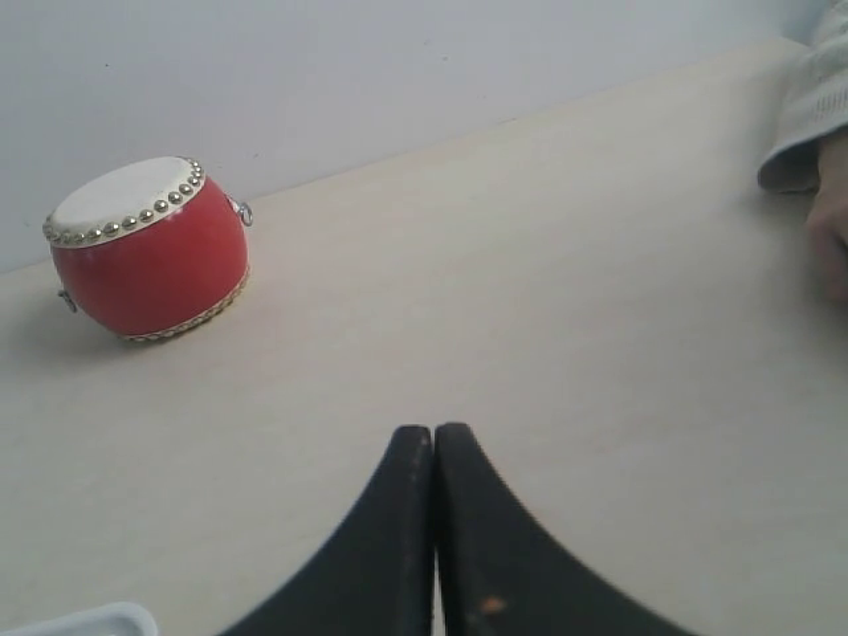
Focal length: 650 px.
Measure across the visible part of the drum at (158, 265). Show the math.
Real span ≈ 13.7 cm
Endpoints: (132, 165), (176, 333)
Apparent span = √((176 − 132)² + (333 − 165)²) = 174 px
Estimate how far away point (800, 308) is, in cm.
36.3
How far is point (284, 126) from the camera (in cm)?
64.6
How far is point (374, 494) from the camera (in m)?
0.09
